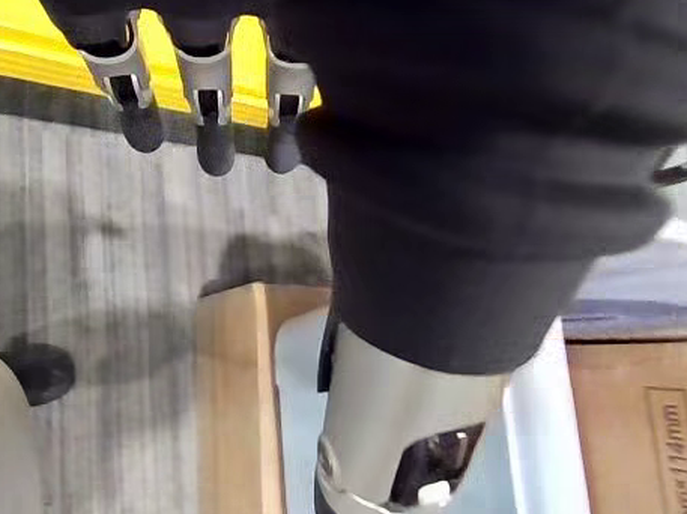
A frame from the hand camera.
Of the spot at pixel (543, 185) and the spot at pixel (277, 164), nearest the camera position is the spot at pixel (543, 185).
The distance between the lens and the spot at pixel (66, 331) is 515 mm.
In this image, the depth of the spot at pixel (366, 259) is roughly 70 mm.
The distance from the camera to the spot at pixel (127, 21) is 104 mm.
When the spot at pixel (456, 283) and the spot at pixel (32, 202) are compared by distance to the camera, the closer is the spot at pixel (456, 283).
